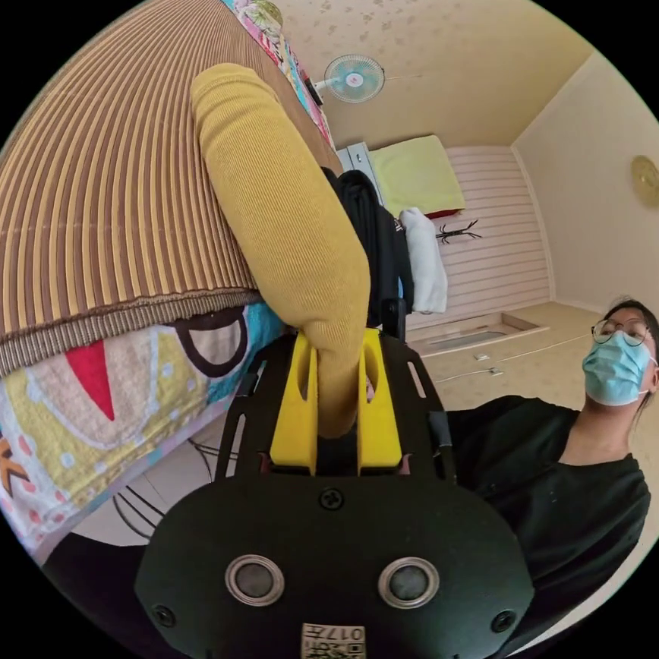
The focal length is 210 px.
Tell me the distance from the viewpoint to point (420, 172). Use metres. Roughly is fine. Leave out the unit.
2.03
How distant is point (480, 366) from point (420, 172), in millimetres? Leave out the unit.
2289
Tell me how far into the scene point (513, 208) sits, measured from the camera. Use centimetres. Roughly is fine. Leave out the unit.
213
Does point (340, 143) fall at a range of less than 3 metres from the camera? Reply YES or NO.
YES.
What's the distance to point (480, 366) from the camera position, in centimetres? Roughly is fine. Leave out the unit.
146
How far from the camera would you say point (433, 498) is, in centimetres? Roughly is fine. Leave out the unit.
4
